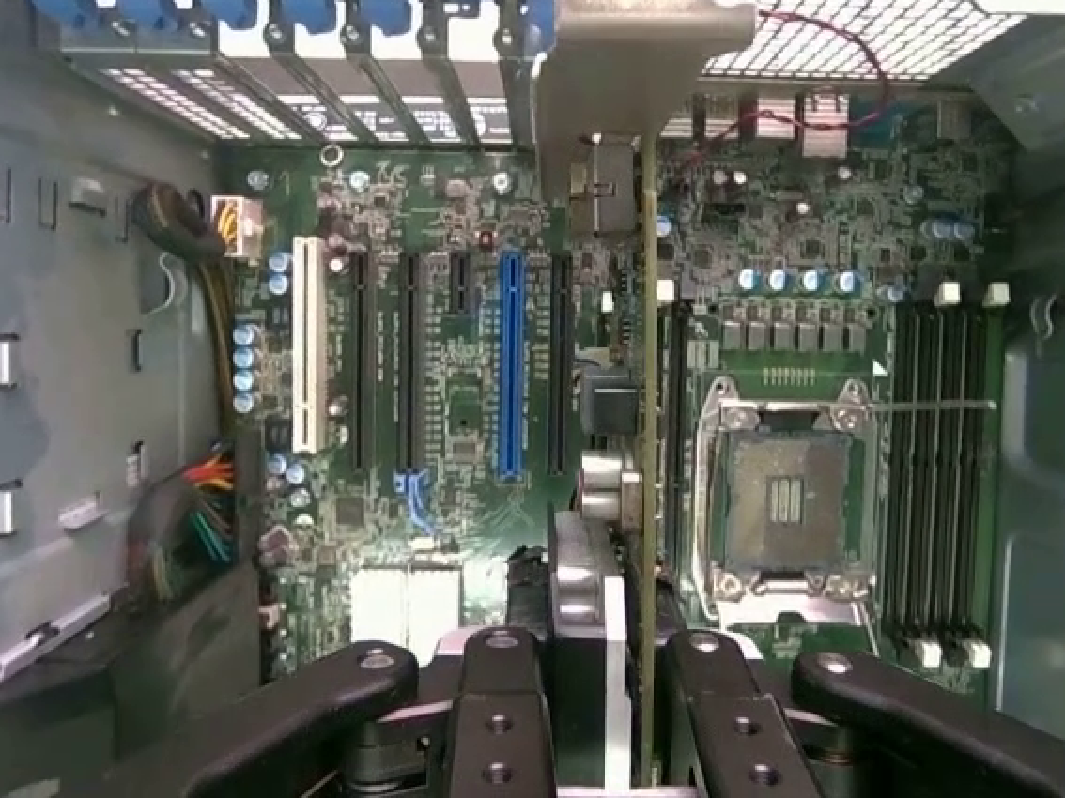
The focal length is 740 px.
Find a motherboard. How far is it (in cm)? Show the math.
Position in the image: (432, 333)
Edge pixels: (237, 378), (996, 397)
Apparent size = √((996 - 237)² + (397 - 378)²) = 759 px
Physical size ≈ 31.4 cm
Depth = focal length · physical size / apparent size = 740 · 31.4 / 759 = 30.6 cm
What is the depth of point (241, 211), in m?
0.281
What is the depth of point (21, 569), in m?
0.194
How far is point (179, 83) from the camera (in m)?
0.220
